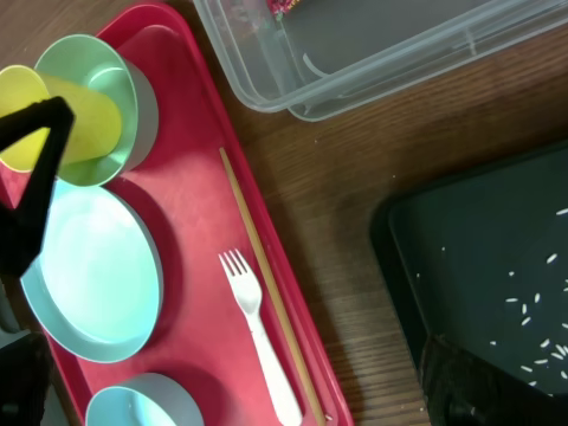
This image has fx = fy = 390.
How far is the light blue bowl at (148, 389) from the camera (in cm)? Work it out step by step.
Physical size ≈ 9.4 cm
Opposite edges: (92, 399), (192, 399)
Apparent size = 192 − 92 = 100 px
Distance = focal length × physical size ÷ apparent size = 390 × 9.4 ÷ 100 = 36.7 cm
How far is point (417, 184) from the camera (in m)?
0.256
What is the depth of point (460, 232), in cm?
24.7
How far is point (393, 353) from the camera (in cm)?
28.0
